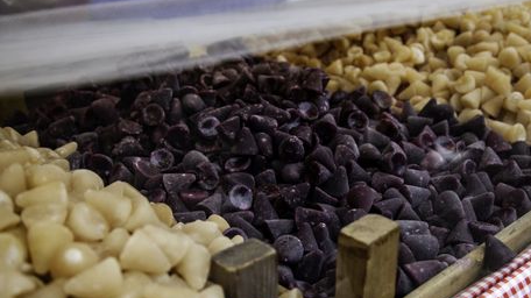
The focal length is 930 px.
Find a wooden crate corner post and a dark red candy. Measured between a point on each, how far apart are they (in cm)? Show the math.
Wooden crate corner post: at (366, 268), depth ≈ 47.2 cm
Dark red candy: at (423, 270), depth ≈ 53.1 cm
Gap in the image plane ≈ 3.7 cm
Depth gap = 53.1 - 47.2 = 5.9 cm
Straight-line distance = √(gap in the image plane² + depth gap²) = √(3.7² + 5.9²) = 7.0 cm
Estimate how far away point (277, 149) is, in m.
0.64
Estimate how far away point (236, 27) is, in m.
0.59
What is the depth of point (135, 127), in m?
0.65
